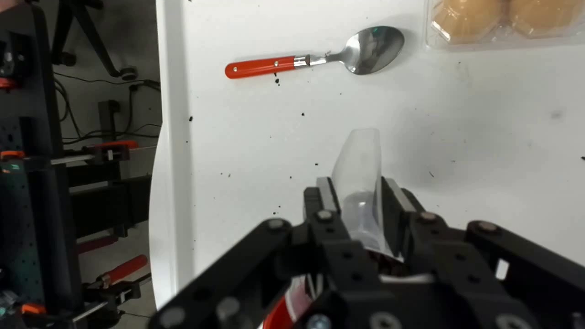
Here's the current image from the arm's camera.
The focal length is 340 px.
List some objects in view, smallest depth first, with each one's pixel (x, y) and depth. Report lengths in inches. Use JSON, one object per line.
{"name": "brown egg", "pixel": [458, 21], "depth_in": 9.1}
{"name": "plastic egg carton", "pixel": [451, 25], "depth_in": 9.2}
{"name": "red handled clamp", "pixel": [105, 280], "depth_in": 20.1}

